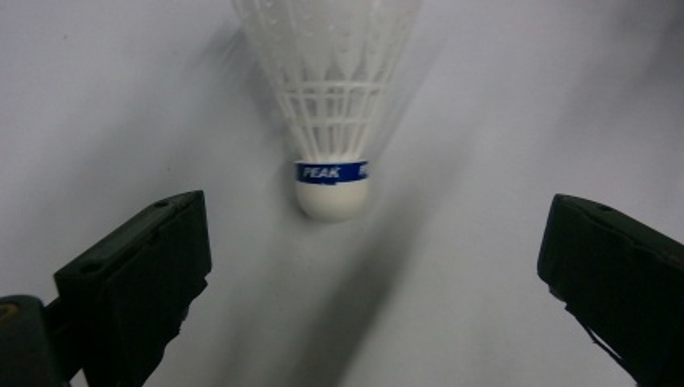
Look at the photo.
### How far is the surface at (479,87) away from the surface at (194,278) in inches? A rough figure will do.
5 inches

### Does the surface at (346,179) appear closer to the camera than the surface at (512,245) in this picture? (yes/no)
Yes.

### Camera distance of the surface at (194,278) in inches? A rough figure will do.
About 3 inches.

